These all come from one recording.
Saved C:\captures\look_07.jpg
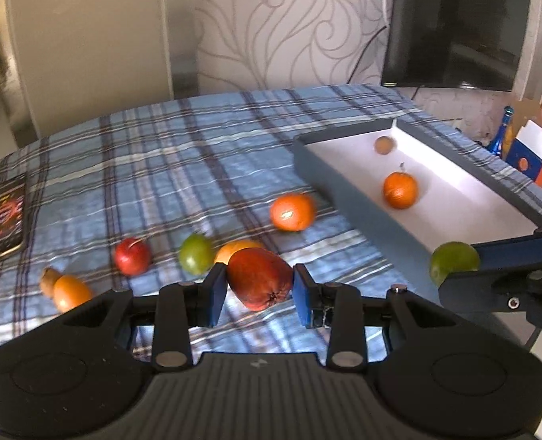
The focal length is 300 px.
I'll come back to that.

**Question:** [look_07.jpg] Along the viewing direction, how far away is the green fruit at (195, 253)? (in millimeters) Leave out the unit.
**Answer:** 222

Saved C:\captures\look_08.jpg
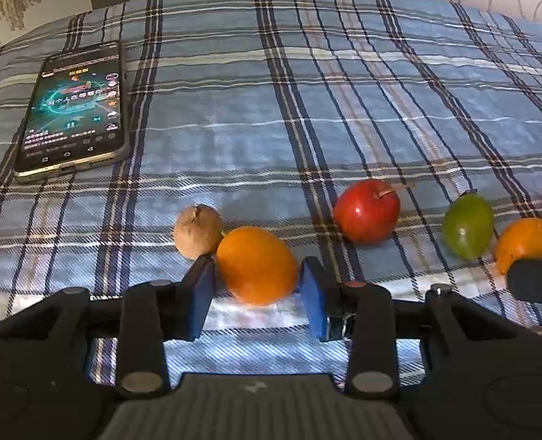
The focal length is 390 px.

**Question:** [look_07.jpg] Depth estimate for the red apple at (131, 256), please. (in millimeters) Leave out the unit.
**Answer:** 213

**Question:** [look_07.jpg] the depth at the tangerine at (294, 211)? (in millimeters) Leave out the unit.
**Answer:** 249

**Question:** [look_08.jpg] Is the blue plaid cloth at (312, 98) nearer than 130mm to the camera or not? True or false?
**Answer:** false

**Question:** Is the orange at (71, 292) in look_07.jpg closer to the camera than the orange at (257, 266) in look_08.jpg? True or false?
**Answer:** false

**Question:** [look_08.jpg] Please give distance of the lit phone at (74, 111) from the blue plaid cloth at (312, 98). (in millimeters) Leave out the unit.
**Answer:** 167

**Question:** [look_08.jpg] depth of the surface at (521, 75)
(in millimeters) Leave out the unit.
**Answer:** 316

